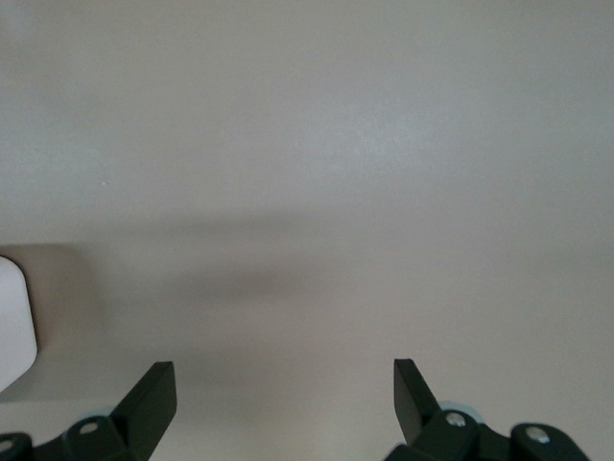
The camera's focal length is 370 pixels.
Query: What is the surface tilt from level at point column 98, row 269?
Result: 0°
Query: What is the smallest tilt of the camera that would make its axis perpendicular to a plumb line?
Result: 82°
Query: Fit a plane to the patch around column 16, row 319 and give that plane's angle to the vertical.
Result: 10°
